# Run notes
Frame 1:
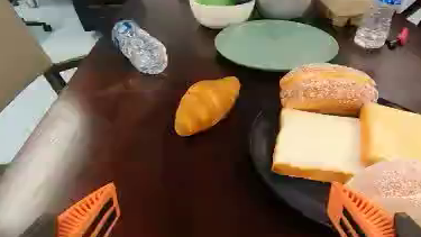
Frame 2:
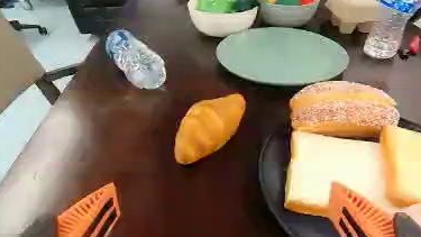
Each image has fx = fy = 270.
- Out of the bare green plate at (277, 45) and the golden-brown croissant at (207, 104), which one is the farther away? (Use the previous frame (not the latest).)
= bare green plate
